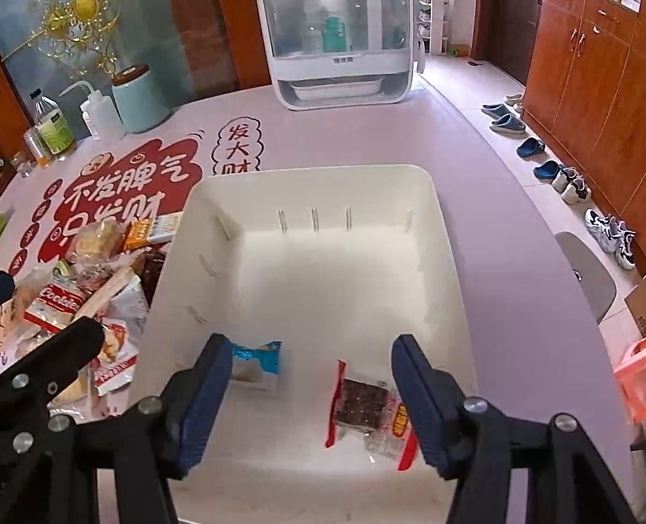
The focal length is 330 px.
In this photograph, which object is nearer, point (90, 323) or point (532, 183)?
point (90, 323)

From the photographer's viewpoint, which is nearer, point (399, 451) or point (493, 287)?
point (399, 451)

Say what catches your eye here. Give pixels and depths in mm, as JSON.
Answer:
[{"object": "bin", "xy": [429, 196], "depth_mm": 302}]

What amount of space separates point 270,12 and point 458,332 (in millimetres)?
513

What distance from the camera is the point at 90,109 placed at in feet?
1.701

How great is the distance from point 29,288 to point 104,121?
42.4 cm

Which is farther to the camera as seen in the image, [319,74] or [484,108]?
[484,108]

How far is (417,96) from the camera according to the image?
56.9 cm

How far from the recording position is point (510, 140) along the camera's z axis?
164.9 centimetres

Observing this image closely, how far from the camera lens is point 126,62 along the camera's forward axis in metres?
0.563

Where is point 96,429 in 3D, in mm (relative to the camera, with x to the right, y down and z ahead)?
(-59, 45, 63)

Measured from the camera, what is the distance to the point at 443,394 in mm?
84

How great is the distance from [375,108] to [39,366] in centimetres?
60.0

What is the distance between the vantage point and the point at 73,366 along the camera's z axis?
9.6cm

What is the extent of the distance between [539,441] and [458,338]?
160 mm

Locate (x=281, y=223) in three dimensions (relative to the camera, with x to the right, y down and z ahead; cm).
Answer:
(-4.7, -4.4, 37.6)

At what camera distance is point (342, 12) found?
1.420 feet

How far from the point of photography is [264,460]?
0.242 m
